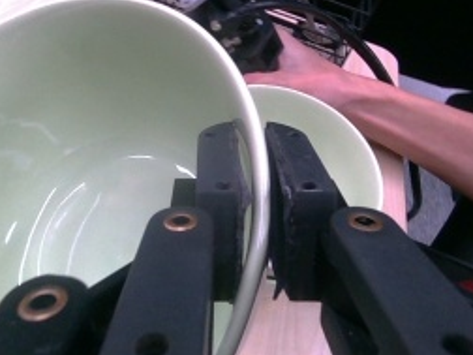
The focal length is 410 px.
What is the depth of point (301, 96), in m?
0.270
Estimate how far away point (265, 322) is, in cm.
25.5
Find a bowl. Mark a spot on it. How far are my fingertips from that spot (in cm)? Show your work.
Where the fingertips would meet: at (245, 158), depth ≈ 11.4 cm
Bowl: at (288, 108), depth ≈ 27.5 cm
Forward = object depth - fingertip depth = 27.5 - 11.4 = 16.1 cm
Right of the fingertips ≈ 4.2 cm
Down from the fingertips ≈ -2.3 cm
Straight-line distance = √(forward² + right² + down²) = √(16.1² + 4.2² + (-2.3)²) = 16.8 cm
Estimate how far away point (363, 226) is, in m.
0.069
